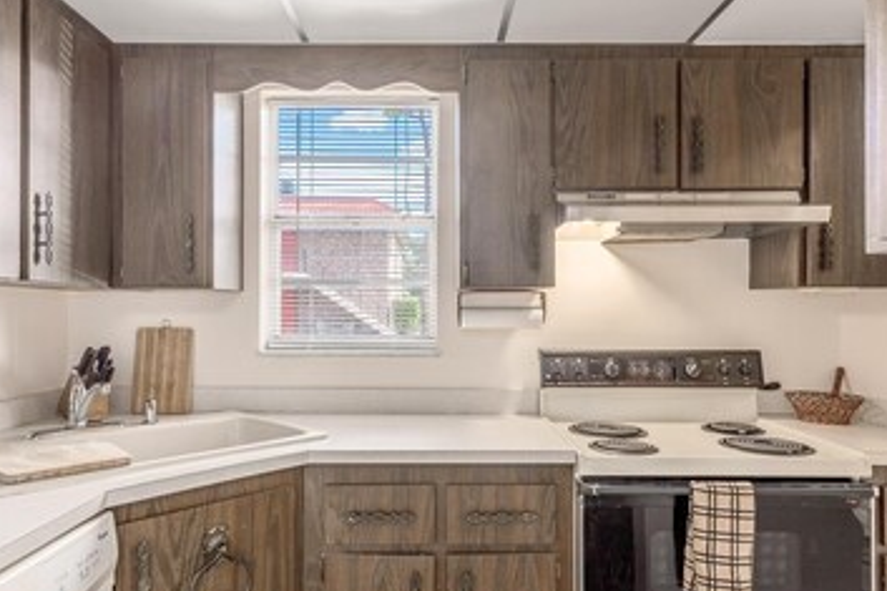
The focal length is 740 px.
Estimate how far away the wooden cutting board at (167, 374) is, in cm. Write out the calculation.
Edge pixels: (163, 324), (163, 414)
Physical span: about 33.3 cm
Span in the image = 414 - 324 = 90 px
Distance = focal length * physical span / span in the image = 740 * 33.3 / 90 = 273.8 cm
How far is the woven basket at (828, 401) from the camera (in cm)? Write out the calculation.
Edge pixels: (796, 418), (852, 391)
Physical span: about 22.5 cm
Span in the image = sqrt((852 - 796)^2 + (418 - 391)^2) = 62 px
Distance = focal length * physical span / span in the image = 740 * 22.5 / 62 = 268.5 cm
